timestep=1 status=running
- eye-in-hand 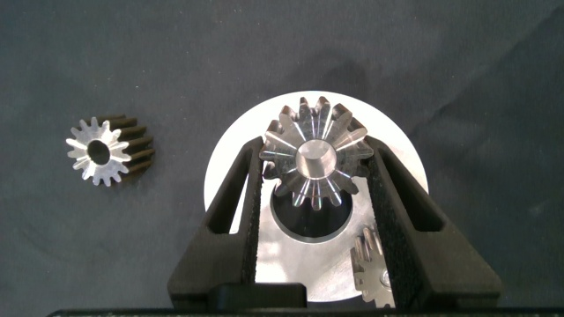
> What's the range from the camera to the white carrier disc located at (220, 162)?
approx. 17.8 centimeters
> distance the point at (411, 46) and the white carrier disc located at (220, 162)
approx. 12.9 centimeters
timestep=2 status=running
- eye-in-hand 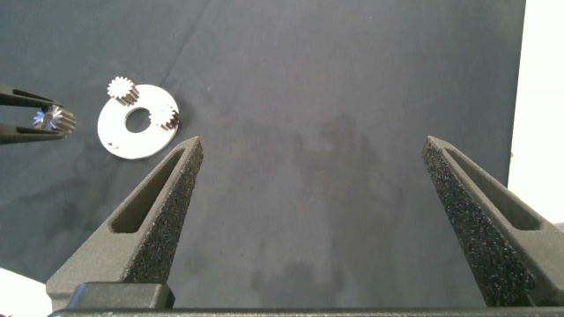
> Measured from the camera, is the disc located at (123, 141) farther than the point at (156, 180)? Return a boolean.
true
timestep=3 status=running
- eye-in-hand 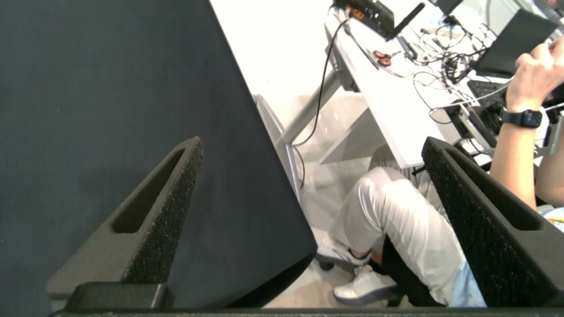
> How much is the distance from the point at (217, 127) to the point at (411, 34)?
approx. 79.6 centimeters
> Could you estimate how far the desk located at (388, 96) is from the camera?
approx. 72.7 centimeters
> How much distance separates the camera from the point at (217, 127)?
approx. 46.1 centimeters
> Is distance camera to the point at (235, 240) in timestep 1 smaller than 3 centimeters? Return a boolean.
false
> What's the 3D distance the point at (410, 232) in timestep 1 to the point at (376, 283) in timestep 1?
approx. 8.9 centimeters
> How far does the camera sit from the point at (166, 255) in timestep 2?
approx. 8.9 centimeters
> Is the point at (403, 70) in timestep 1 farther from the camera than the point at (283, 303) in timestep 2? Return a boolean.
false
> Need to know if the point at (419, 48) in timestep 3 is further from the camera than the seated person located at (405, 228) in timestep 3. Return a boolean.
true
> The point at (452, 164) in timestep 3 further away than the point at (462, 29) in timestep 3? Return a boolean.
false
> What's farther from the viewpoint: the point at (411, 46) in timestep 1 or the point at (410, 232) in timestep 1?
the point at (411, 46) in timestep 1
